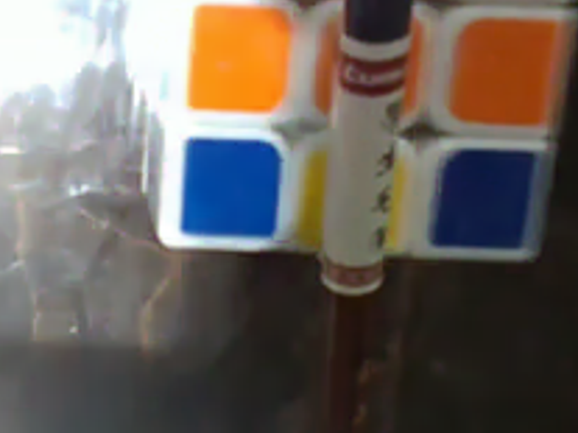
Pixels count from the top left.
[request] Please report the distance between the lens and point <311, 205>.
[reply] Maybe 18.2 cm.
[request] What's the range from the camera to point <127, 205>?
[reply] 23.6 cm or so.
[request] Checking: how far is point <339, 6> from my camera right now?
[reply] Point <339, 6> sits about 17.6 cm away.
[request] Can you tell if point <487, 213> is closer to the camera than point <110, 308>? (yes/no)
[reply] Yes
